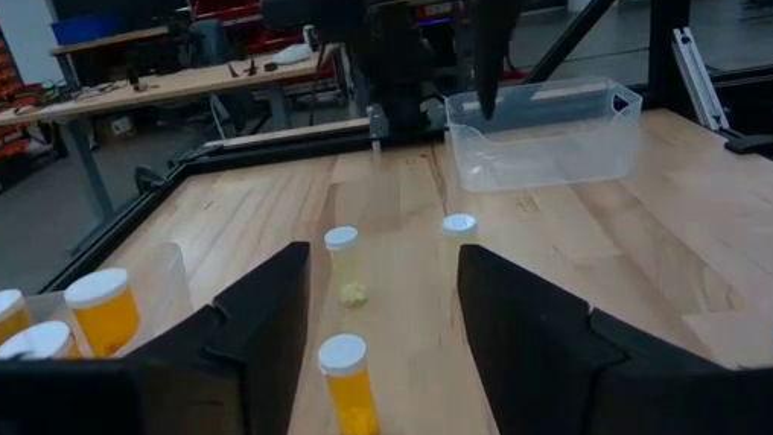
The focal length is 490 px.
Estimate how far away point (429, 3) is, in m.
0.285
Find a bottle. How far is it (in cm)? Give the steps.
Position in the image: (343, 347)
Edges: (330, 394), (370, 388)
Apparent span = √((370 − 330)² + (394 − 388)²) = 40 px
Physical span ≈ 2.2 cm
Depth = focal length × physical span ÷ apparent span = 490 × 2.2 ÷ 40 = 26.9 cm
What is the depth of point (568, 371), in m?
0.066
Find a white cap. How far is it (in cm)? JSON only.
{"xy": [2, 303], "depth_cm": 36.0}
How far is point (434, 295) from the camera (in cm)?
39.7
